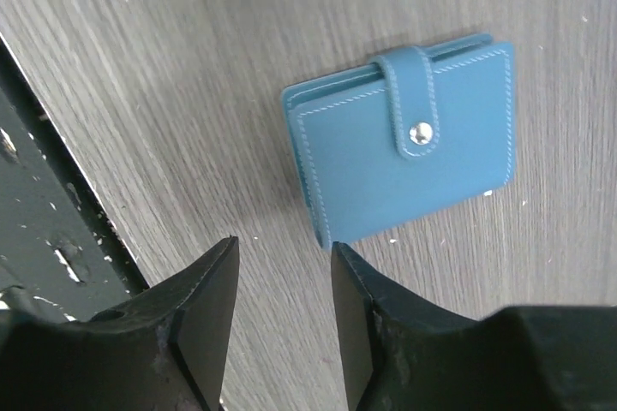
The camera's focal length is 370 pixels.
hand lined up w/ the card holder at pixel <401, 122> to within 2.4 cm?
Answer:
Nope
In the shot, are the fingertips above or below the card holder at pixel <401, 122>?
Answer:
Below
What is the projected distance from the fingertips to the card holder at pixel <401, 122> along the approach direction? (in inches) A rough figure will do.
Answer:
2
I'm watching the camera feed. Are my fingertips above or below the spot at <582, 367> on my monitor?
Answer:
Above
